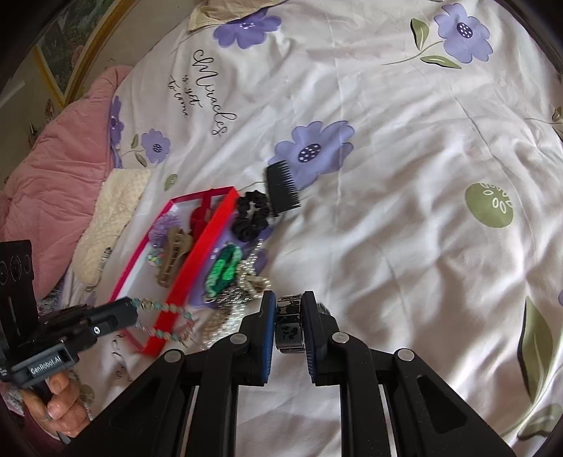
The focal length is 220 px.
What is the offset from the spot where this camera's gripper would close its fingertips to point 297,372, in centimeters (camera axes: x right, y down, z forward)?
(0.8, 7.0, 2.2)

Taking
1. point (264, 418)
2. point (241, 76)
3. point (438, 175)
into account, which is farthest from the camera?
point (241, 76)

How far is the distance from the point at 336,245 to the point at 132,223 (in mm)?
562

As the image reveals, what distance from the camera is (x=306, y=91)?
14.66 inches

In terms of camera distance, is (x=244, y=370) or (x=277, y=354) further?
(x=277, y=354)

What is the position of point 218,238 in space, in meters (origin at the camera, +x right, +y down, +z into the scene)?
(-0.103, -0.004, 0.316)

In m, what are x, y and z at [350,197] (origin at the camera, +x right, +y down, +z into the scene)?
(0.081, -0.055, 0.258)

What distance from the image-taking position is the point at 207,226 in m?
0.296

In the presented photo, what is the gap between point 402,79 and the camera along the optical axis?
0.292m

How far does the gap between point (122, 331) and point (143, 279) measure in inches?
4.71

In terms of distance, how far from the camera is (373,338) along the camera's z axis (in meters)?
0.149

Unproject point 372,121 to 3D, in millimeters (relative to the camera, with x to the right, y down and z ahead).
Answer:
(146, -202, 305)

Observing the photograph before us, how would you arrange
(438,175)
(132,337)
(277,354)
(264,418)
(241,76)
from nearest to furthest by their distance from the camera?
(264,418), (277,354), (438,175), (132,337), (241,76)

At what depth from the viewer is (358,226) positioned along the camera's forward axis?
0.749 feet

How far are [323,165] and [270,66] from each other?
0.906 feet

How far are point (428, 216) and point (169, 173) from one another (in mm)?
627

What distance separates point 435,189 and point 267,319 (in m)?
0.225

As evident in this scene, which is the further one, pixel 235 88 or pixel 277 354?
pixel 235 88

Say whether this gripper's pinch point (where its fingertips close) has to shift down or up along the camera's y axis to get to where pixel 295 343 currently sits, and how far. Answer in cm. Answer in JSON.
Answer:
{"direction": "down", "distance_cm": 1.8}

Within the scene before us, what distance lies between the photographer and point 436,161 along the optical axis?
0.216 m

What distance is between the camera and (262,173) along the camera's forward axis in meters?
0.381

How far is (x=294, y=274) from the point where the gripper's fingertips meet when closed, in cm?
10.0

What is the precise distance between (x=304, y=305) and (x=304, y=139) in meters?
0.345

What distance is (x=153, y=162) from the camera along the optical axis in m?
0.640

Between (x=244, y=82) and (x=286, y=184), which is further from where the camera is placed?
(x=244, y=82)

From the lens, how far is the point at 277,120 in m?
0.405

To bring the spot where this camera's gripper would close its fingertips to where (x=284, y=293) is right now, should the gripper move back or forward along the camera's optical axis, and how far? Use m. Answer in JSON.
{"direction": "forward", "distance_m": 0.090}
